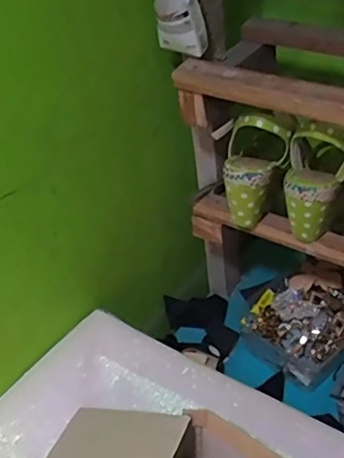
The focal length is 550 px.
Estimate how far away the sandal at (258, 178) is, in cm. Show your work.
Edges: (267, 113), (239, 227)
Real span ≈ 14.8 cm
Apparent span = √((267 − 239)² + (227 − 113)²) = 117 px
Depth = focal length × real span ÷ apparent span = 550 × 14.8 ÷ 117 = 69.6 cm
